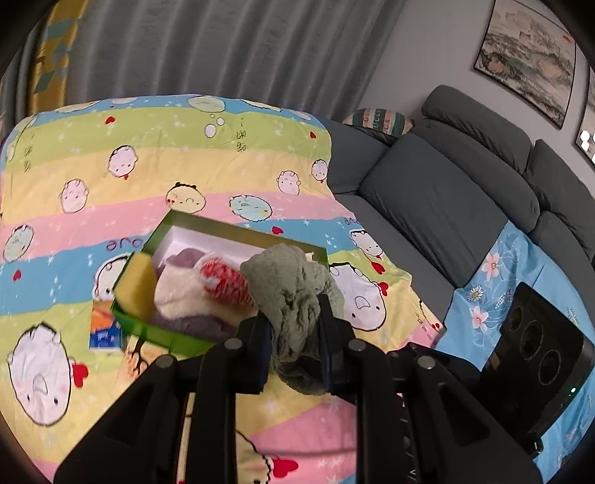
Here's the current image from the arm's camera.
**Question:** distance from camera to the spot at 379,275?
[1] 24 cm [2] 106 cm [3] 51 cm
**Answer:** [3] 51 cm

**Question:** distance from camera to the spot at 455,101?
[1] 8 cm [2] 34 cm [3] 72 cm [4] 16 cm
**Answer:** [3] 72 cm

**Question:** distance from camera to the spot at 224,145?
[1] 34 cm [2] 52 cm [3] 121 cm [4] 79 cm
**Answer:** [2] 52 cm

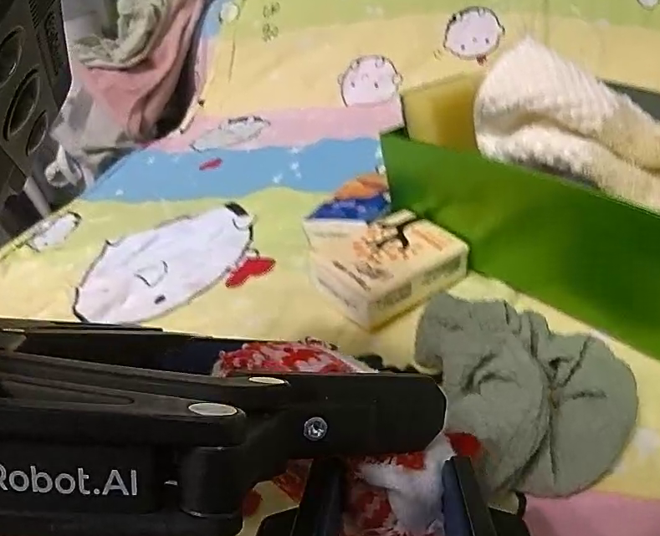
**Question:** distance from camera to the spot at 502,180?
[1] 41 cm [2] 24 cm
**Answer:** [2] 24 cm

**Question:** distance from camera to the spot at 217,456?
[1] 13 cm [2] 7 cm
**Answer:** [2] 7 cm

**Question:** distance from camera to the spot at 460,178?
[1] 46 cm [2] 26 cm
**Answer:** [2] 26 cm

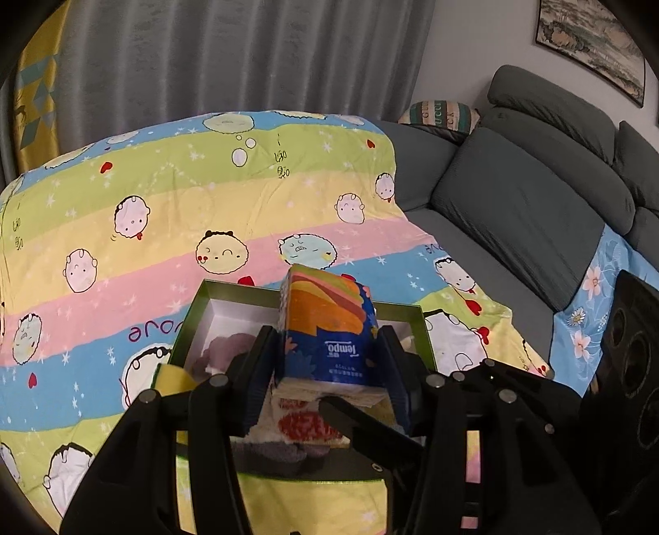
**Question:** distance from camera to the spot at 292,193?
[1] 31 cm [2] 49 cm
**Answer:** [2] 49 cm

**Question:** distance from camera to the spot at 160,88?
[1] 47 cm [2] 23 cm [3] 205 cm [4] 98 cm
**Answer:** [1] 47 cm

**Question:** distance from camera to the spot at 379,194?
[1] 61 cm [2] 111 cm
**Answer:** [1] 61 cm

